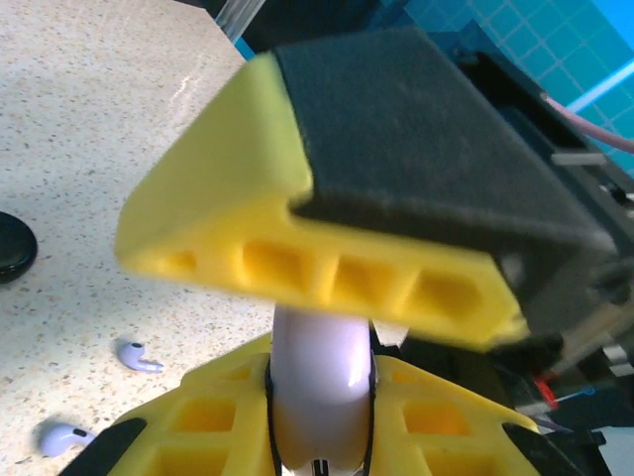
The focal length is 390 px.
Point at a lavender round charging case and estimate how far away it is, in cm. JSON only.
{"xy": [320, 382], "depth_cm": 6.8}
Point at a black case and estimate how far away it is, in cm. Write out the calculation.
Pixel: (12, 246)
Edges: (18, 218), (18, 277)
Size in the image = 277 - 218 = 59 px
True size ≈ 3.8 cm
Distance from the camera = focal length · true size / size in the image = 390 · 3.8 / 59 = 25.1 cm
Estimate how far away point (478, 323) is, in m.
0.05
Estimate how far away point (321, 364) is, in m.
0.07
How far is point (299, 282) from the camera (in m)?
0.06
